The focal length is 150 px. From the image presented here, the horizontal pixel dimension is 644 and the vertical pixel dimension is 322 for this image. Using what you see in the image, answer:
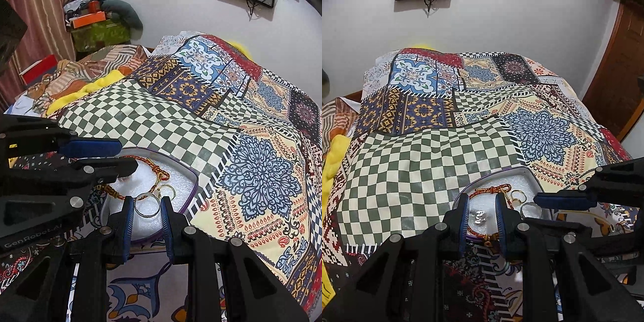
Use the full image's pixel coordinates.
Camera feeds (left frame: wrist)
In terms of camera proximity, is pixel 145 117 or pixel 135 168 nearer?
pixel 135 168

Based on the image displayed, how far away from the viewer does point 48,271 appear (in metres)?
0.038

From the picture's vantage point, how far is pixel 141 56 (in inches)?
27.25

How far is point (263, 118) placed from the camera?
284mm

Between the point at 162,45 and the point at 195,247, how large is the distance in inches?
20.33

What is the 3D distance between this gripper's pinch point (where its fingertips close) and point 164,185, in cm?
3.1

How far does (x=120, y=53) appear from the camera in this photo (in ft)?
2.338

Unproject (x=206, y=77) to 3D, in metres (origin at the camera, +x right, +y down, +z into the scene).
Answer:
(0.117, -0.207, 0.328)

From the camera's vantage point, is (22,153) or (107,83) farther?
(107,83)

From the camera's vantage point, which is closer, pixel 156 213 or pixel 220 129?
pixel 156 213

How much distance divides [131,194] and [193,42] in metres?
0.437

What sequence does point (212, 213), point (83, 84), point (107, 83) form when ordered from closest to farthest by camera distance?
point (212, 213) → point (107, 83) → point (83, 84)

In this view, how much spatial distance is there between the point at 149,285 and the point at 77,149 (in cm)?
12.9

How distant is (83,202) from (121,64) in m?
0.829

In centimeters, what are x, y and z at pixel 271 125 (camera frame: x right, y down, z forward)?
(21.7, -6.8, 23.3)

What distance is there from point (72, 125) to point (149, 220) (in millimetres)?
194

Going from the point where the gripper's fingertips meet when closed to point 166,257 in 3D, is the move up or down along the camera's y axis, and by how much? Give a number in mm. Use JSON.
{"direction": "down", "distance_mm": 50}

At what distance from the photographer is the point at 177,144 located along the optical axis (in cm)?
19.5

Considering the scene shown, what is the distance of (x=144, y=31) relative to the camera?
3.581 feet

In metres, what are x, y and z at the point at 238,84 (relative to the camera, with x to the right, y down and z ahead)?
(0.217, -0.208, 0.345)

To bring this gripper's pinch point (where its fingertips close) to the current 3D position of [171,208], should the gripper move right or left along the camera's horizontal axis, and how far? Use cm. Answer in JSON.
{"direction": "right", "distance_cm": 2.0}

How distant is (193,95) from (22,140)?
1.018ft

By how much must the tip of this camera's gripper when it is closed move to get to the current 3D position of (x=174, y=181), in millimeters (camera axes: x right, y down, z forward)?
(26, -19, 22)

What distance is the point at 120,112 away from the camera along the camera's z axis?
0.713 ft

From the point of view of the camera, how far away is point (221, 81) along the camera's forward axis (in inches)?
12.86

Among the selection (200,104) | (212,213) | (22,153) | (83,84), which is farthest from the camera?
(83,84)

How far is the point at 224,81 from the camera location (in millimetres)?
328
